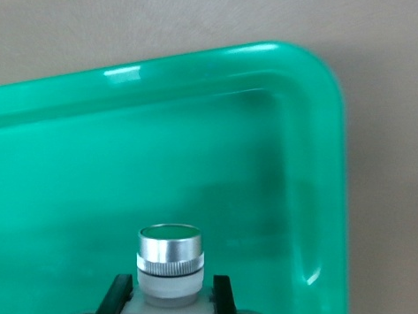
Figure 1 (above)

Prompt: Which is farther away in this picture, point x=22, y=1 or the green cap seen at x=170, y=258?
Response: Point x=22, y=1 is the more distant one.

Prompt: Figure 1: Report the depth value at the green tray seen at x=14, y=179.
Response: About 8.2 inches.

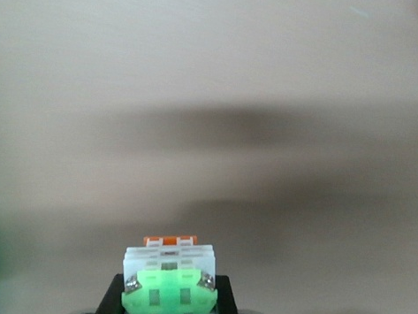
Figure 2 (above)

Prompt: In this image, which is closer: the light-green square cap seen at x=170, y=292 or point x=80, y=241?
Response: Pretty sure it's the light-green square cap seen at x=170, y=292.

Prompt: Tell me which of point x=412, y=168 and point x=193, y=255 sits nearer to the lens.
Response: Going with point x=193, y=255.

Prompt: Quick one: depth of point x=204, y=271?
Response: Roughly 5.3 inches from the viewpoint.

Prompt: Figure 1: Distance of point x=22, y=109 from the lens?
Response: Roughly 7.3 inches.

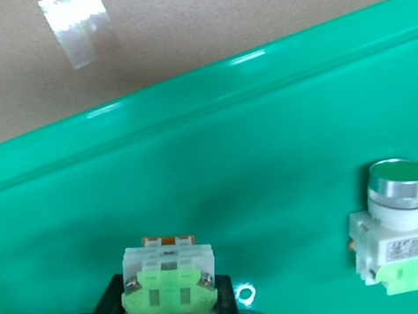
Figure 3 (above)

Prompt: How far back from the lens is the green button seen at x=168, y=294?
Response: 5.0 inches from the camera.

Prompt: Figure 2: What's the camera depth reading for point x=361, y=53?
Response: Point x=361, y=53 sits about 8.6 inches away.

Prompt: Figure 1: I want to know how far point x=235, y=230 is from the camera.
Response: Somewhere near 8.5 inches.

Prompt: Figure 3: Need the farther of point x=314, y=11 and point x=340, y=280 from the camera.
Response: Point x=340, y=280 is further away.

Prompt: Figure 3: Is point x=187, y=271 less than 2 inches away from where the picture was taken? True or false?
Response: False.

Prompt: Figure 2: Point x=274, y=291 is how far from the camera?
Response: That's 10.5 inches.

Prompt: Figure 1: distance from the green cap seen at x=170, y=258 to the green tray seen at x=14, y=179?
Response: roughly 5.1 inches

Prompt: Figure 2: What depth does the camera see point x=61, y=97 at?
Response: Close to 8.7 inches.

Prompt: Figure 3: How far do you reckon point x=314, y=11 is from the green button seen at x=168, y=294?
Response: roughly 5.3 inches

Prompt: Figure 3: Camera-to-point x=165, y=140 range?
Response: Its depth is about 6.6 inches.

